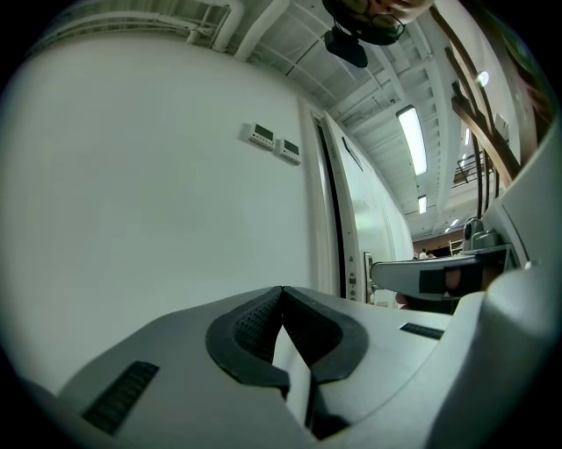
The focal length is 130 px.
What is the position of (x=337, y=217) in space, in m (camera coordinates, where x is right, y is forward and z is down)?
(0.241, 0.548, -0.027)

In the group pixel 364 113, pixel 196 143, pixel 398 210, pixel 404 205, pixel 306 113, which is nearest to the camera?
pixel 196 143

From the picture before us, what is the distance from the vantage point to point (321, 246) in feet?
1.325

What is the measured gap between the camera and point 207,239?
0.762ft

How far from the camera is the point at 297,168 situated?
453mm

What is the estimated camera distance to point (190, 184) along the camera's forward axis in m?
0.234

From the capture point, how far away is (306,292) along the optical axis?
91 mm

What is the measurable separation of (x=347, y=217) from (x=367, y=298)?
1.044 ft

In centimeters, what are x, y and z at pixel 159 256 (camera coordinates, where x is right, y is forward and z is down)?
(-20.8, 17.5, 5.7)

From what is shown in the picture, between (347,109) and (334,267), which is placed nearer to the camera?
(334,267)

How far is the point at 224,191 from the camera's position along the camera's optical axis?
0.275 metres

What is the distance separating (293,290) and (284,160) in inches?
16.70

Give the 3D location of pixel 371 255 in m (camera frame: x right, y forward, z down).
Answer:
(0.407, 0.524, 0.147)

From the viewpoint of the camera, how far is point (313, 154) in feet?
1.721

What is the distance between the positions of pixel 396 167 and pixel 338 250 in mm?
2657

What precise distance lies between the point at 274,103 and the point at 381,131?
1772mm

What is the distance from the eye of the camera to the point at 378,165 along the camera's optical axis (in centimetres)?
194.7

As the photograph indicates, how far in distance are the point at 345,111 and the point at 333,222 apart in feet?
3.950

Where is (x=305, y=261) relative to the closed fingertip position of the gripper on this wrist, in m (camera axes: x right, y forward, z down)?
(0.058, 0.253, 0.056)

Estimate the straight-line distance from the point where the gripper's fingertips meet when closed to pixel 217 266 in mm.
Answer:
179

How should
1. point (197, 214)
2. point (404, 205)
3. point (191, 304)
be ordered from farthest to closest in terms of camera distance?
point (404, 205), point (197, 214), point (191, 304)

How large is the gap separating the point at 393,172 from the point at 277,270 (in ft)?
9.916

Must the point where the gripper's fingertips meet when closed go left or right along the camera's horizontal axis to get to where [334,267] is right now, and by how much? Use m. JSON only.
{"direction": "right", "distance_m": 0.165}

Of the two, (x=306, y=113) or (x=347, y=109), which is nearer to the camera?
(x=306, y=113)

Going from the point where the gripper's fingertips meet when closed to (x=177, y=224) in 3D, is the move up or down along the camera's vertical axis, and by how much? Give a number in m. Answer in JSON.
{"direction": "up", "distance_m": 0.052}

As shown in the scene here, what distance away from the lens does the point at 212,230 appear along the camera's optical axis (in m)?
0.243

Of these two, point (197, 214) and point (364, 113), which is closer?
point (197, 214)
